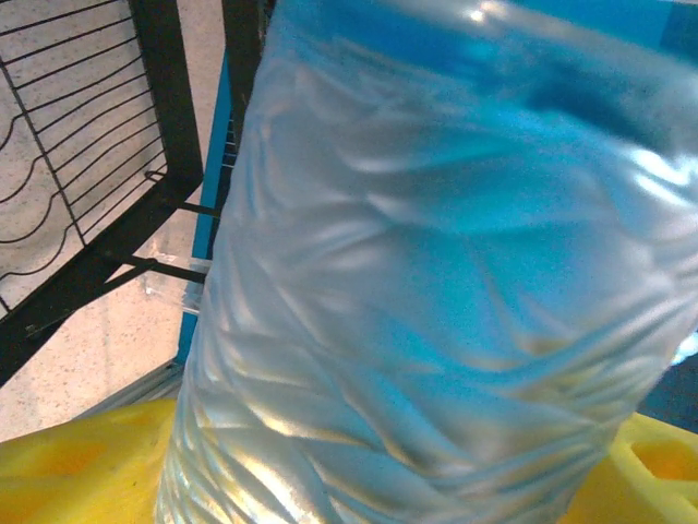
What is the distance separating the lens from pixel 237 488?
0.195 feet

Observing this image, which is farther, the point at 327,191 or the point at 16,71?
the point at 16,71

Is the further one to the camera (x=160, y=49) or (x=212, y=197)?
(x=212, y=197)

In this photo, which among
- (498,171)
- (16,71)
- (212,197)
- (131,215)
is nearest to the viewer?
(498,171)

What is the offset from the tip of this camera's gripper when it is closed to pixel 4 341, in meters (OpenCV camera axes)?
(-0.272, 0.028, 0.238)

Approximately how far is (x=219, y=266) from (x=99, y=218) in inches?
18.10

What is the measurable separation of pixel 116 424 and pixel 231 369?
0.095 ft

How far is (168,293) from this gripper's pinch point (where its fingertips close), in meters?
0.602

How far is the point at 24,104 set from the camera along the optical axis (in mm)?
345

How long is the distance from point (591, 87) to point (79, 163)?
471 millimetres

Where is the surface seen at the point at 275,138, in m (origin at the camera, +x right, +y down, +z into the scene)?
(-0.011, -0.018, 0.063)

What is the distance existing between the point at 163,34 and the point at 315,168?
0.447 meters

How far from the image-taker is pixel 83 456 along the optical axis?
65 millimetres

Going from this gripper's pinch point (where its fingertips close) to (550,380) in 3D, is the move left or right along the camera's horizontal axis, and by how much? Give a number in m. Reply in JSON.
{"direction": "right", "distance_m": 0.025}

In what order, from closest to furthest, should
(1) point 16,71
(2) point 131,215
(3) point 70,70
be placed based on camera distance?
1. (1) point 16,71
2. (3) point 70,70
3. (2) point 131,215

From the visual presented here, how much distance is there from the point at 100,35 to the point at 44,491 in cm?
46.7

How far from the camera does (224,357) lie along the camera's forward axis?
0.208 feet

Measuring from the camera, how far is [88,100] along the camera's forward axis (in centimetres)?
40.5

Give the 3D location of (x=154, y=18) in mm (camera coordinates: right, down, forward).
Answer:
(-187, -234, 403)

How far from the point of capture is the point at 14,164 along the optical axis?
34.9 cm

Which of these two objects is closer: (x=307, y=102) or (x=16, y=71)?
(x=307, y=102)

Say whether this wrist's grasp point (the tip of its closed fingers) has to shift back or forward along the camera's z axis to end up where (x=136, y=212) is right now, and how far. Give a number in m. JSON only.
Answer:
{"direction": "forward", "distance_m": 0.369}

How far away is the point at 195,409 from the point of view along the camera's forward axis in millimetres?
64

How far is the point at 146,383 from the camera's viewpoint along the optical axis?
640mm

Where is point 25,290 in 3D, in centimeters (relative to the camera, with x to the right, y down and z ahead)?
(-29.9, 2.7, 38.9)

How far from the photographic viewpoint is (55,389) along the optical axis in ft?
1.481

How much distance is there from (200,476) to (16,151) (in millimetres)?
403
